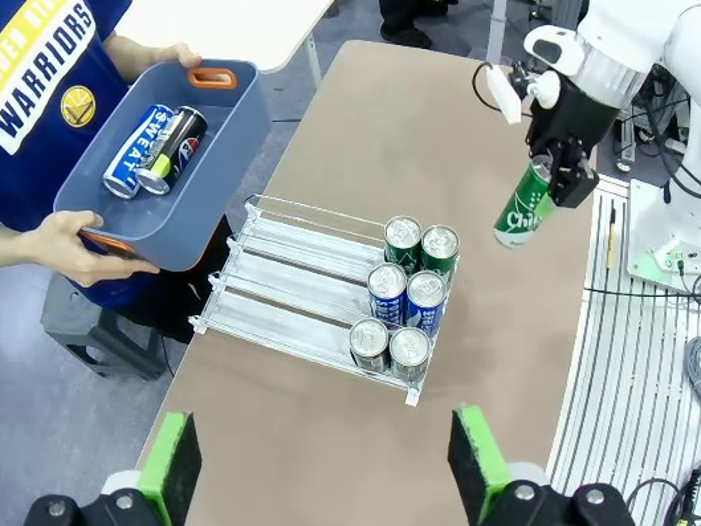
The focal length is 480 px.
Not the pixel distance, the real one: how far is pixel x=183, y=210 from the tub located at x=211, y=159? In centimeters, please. 7.0 centimeters
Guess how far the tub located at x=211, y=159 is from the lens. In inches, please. 20.8 inches
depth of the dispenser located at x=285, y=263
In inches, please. 31.5 inches
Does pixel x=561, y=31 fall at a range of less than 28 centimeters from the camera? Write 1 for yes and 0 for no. 0
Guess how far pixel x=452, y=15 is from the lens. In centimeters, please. 244.6 centimeters
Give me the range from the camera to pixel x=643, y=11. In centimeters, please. 33.5 centimeters
